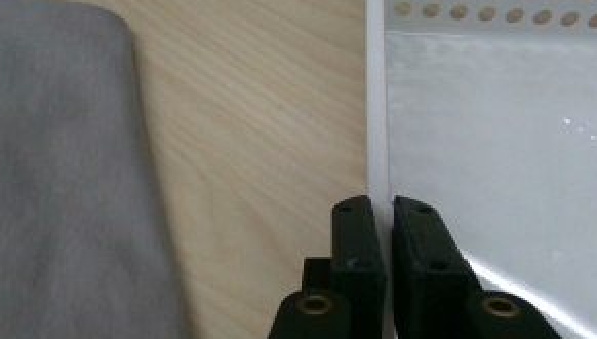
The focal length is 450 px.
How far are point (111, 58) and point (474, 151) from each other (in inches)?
6.60

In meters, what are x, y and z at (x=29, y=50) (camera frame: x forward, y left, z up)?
(0.200, 0.112, 0.050)

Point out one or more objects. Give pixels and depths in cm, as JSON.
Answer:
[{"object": "basket", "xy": [528, 157], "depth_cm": 19.3}]

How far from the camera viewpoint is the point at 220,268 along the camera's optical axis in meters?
0.176

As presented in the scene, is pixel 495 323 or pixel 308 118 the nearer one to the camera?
pixel 495 323

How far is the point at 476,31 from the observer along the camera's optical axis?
8.83 inches

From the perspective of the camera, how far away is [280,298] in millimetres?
169

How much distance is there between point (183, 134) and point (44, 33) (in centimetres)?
7.2

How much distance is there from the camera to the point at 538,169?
0.622 ft

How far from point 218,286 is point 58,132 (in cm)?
8.7

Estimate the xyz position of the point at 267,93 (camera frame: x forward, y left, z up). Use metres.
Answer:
(0.216, 0.014, 0.036)

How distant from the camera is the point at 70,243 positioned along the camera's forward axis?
0.527ft

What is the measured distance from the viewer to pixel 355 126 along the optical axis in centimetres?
20.6

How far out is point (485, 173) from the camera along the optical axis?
0.623 ft

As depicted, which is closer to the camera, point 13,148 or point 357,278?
point 357,278

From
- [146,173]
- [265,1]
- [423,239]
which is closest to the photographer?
[423,239]

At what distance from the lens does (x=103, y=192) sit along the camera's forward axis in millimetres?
176

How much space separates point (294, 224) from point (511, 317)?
0.412 ft
